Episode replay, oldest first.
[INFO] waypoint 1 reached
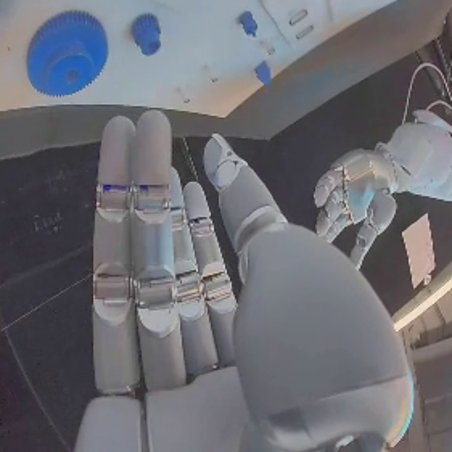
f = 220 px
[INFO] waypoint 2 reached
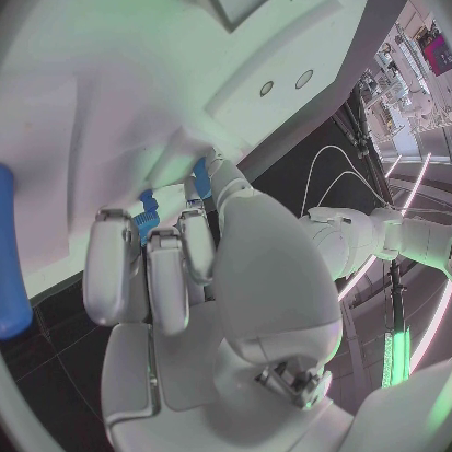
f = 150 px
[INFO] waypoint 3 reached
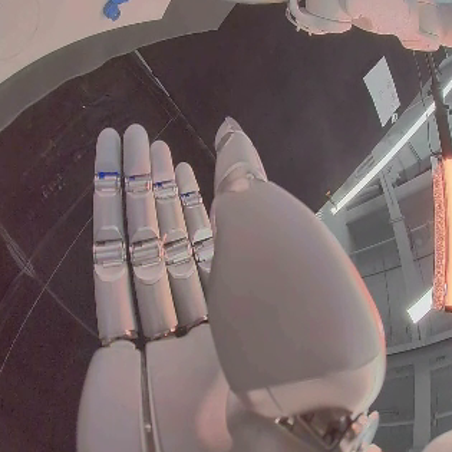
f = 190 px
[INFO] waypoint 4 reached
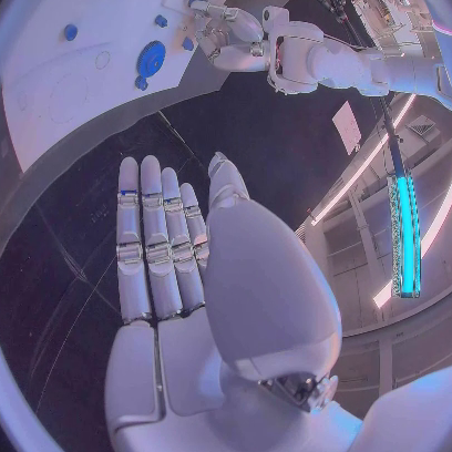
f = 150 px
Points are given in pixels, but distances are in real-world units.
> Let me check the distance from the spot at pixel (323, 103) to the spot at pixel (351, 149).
roughly 0.406 m
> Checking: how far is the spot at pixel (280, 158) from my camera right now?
roughly 0.994 m
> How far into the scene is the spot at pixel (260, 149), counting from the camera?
roughly 0.979 m
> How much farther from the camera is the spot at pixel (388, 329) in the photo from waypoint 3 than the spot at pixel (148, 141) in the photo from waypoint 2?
1.872 m
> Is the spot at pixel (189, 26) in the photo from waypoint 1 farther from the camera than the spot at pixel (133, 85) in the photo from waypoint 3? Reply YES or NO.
NO
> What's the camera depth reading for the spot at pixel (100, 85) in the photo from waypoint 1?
roughly 0.172 m
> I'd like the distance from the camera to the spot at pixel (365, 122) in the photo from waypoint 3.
roughly 0.919 m
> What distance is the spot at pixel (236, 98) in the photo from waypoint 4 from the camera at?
roughly 0.844 m
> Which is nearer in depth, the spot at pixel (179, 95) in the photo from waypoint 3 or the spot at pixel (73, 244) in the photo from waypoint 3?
the spot at pixel (73, 244) in the photo from waypoint 3
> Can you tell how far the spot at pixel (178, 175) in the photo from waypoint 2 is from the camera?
roughly 0.130 m
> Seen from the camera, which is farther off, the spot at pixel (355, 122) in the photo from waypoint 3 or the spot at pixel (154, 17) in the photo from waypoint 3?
the spot at pixel (355, 122) in the photo from waypoint 3
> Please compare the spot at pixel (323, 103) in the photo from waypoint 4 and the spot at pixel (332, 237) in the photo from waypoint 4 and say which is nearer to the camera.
the spot at pixel (323, 103) in the photo from waypoint 4
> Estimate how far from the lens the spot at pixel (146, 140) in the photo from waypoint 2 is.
roughly 0.077 m
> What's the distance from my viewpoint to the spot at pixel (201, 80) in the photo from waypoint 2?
roughly 0.064 m
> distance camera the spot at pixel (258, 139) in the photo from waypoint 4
roughly 0.950 m
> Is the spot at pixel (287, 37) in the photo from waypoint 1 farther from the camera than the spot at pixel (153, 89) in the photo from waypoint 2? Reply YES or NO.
YES
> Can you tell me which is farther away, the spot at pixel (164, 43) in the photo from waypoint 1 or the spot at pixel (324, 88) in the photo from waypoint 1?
the spot at pixel (324, 88) in the photo from waypoint 1
